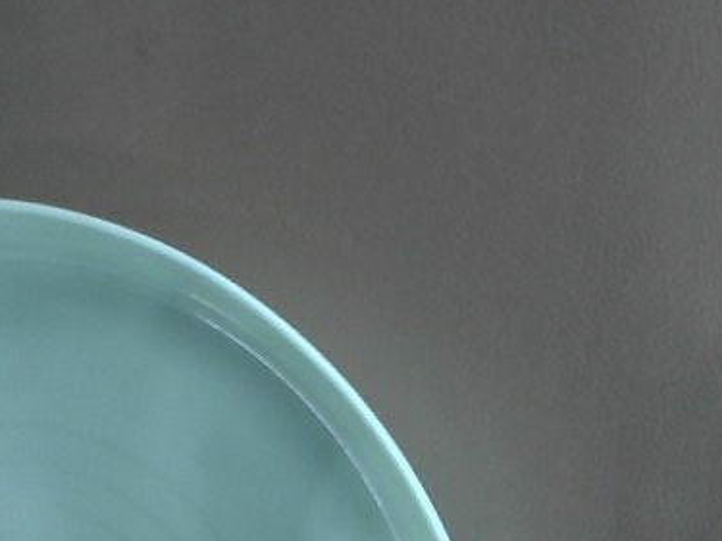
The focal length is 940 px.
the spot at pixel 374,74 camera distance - 17.3 centimetres
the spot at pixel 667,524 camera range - 15.8 centimetres
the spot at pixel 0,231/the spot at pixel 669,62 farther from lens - the spot at pixel 0,231
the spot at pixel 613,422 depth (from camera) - 16.0 centimetres
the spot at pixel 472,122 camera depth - 16.8 centimetres
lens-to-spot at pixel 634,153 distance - 16.0 centimetres
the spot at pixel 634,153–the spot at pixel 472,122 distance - 2.9 centimetres
